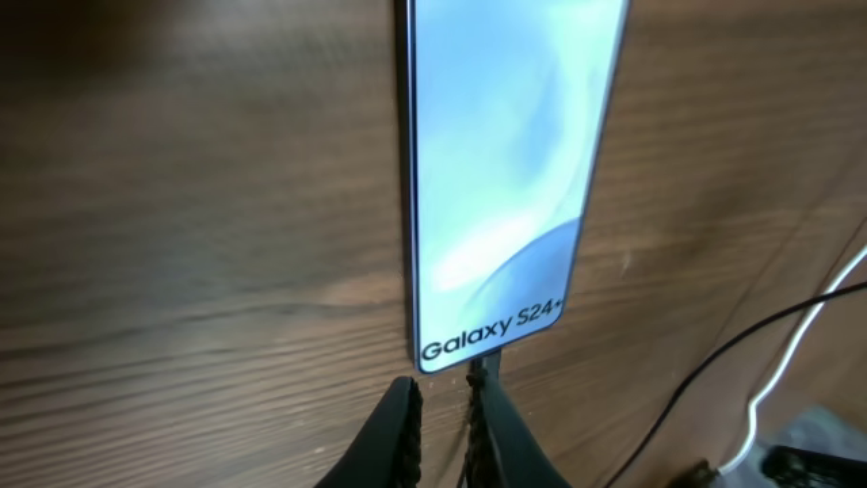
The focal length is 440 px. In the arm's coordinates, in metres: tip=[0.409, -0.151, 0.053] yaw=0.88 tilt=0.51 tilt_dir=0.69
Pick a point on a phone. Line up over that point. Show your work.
Phone: pixel (507, 61)
Where the gripper would land: (339, 259)
Gap right in the image ≈ 0.052 m
Gap up in the image ≈ 0.058 m
Image right, in the arm's axes = (cos(yaw), sin(yaw)) = (cos(0.88), sin(0.88)) = (0.637, 0.771)
Image up, in the arm's axes = (-sin(yaw), cos(yaw)) = (-0.771, 0.637)
Move = gap right × image right + gap up × image up = 0.052 × (0.637, 0.771) + 0.058 × (-0.771, 0.637) = (-0.012, 0.077) m
Goal = tip + move = (0.409, -0.151) + (-0.012, 0.077) = (0.397, -0.074) m
Length of the move = √((-0.012)² + 0.077²) = 0.078 m
Lined up before moving (within 0.02 m)? 0.078 ≥ 0.02, so no
